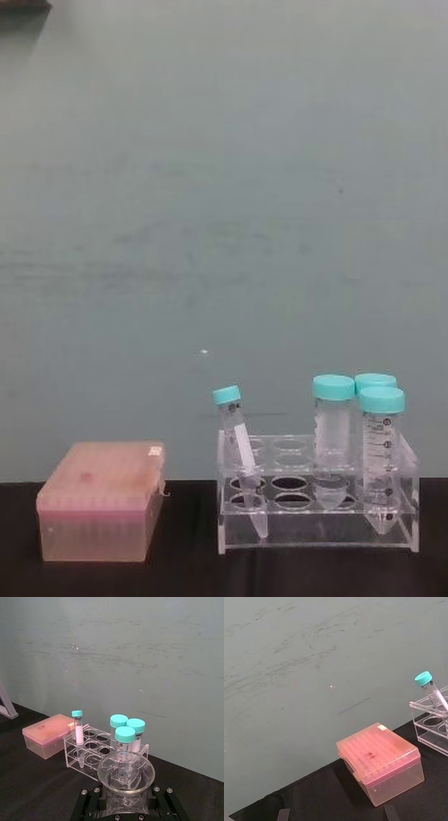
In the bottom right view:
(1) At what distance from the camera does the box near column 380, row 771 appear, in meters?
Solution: Roughly 0.300 m from the viewpoint.
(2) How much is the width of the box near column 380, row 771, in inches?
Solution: Around 3.6 in across.
